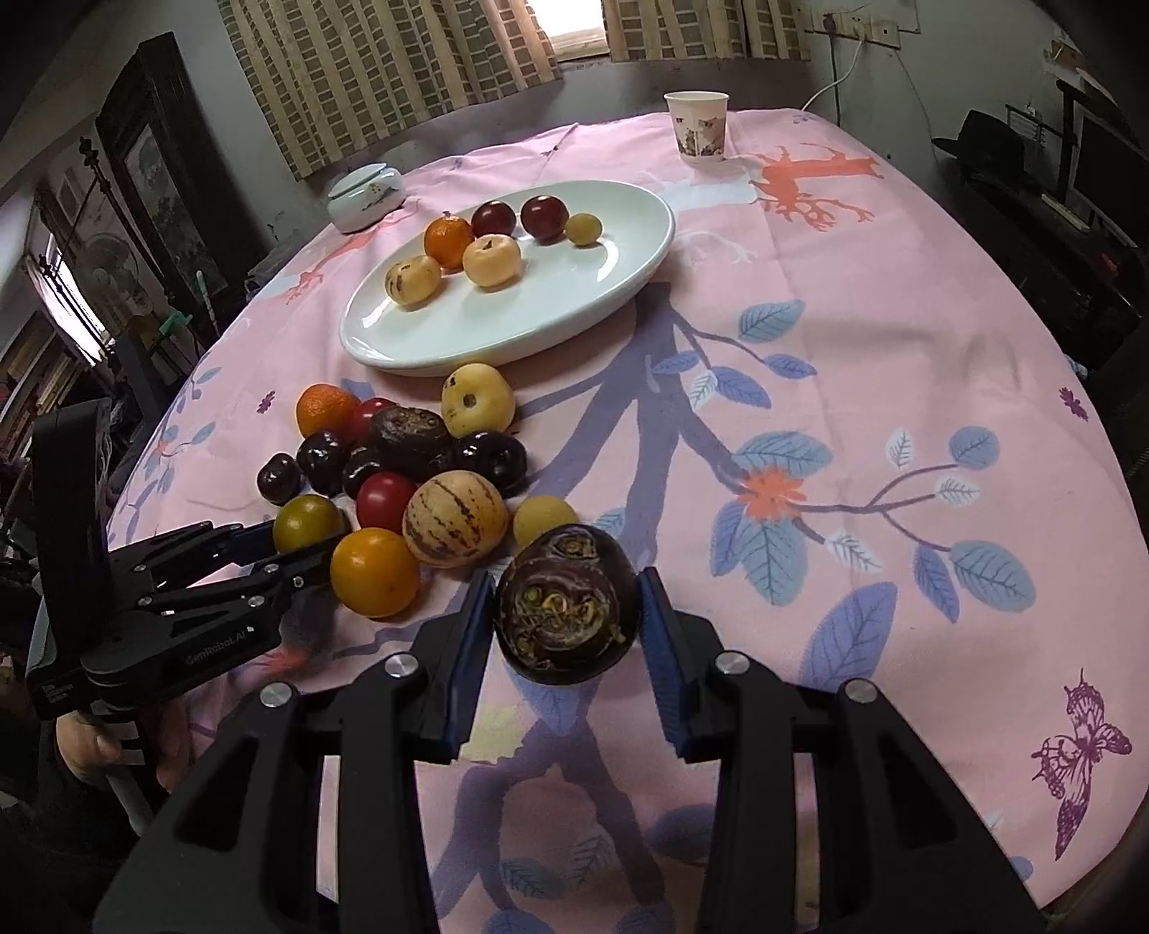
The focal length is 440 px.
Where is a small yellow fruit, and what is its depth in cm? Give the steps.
Position in the image: (540, 514)
Edge pixels: (513, 529), (566, 503)
Apparent size = √((566 - 513)² + (529 - 503)²) = 59 px
True size ≈ 2.3 cm
Depth = focal length × true size / apparent size = 440 × 2.3 / 59 = 17.2 cm
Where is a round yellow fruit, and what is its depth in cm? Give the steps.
Position in the image: (457, 516)
Edge pixels: (407, 542), (500, 496)
Apparent size = √((500 - 407)² + (542 - 496)²) = 104 px
True size ≈ 4.1 cm
Depth = focal length × true size / apparent size = 440 × 4.1 / 104 = 17.3 cm
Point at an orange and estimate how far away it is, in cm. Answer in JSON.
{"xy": [373, 562], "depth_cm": 16.0}
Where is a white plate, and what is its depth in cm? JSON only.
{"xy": [568, 287], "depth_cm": 28.1}
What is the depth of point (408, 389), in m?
0.268
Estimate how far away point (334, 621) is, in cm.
17.9
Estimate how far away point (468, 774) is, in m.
0.109
